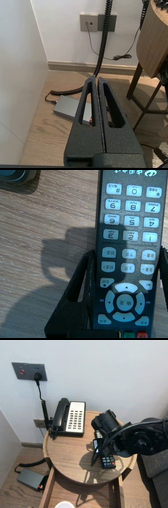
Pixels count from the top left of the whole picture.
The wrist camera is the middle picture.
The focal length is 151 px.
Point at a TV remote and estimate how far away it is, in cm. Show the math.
Position in the image: (131, 216)
Endpoints: (95, 250), (159, 254)
Size in pixels = √((159 − 95)² + (254 − 250)²) = 64 px
Physical size ≈ 4.7 cm
Distance from the camera = focal length × physical size / size in pixels = 151 × 4.7 / 64 = 11.1 cm
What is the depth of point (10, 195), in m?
0.126
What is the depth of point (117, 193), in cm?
10.7
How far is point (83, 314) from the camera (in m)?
0.070
